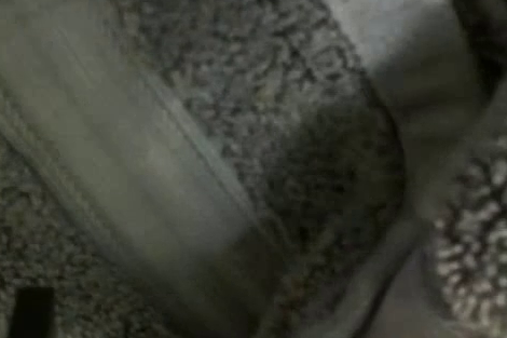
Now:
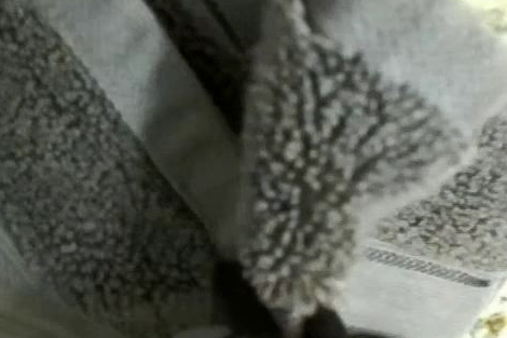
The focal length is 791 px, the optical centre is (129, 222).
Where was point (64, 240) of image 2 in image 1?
[294, 191]
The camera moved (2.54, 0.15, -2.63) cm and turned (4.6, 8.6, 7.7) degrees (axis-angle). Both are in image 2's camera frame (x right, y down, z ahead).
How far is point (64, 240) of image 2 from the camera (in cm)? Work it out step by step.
In image 1: (294, 191)
Lens distortion: small
With the camera's turn undone = (294, 191) rotated by (-4.6, -8.6, -7.7) degrees = (172, 241)
Disparity in x = 172 - 64 = 108 px
Pixels from centre = 172 - 129 = 43 px
Depth = (focal length * move right - pixels from centre * move ahead) / disparity = (791 * 2.54 - 43 * (-2.63)) / 108 = (2009.14 - (-113.09)) / 108 = 2122.23 / 108 = 19.7 cm
